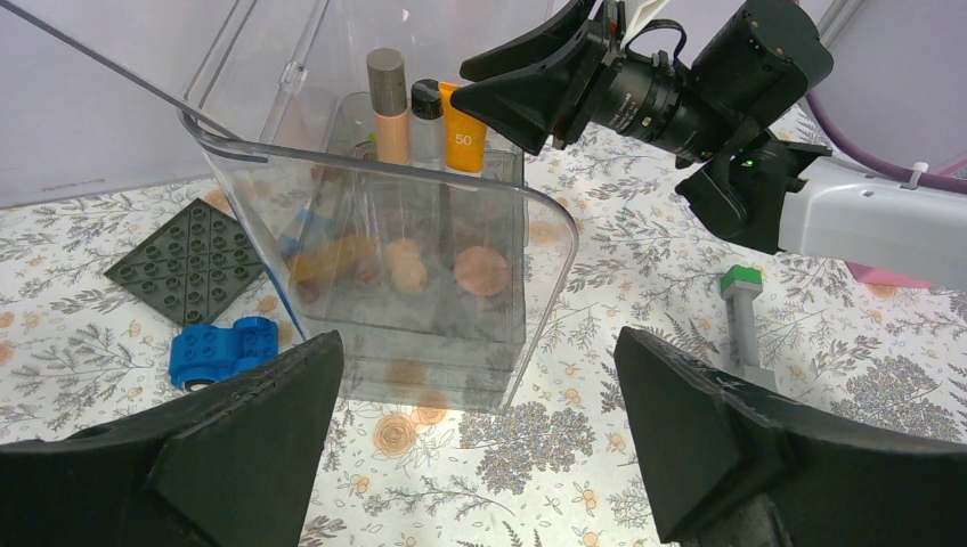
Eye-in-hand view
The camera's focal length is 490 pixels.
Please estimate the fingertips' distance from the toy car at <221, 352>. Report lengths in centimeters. 38.9cm.
